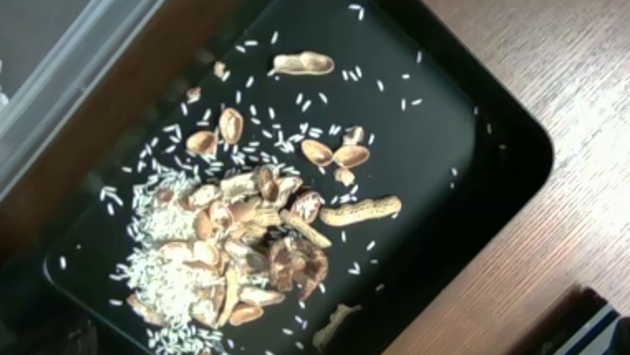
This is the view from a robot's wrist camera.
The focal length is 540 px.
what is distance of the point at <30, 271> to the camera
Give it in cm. About 32.2cm
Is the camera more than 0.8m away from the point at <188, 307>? No
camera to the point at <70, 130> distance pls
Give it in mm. About 314mm
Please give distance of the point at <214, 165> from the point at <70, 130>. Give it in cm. About 8.3cm
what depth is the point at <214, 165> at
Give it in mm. About 319mm
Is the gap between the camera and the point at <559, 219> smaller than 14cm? No
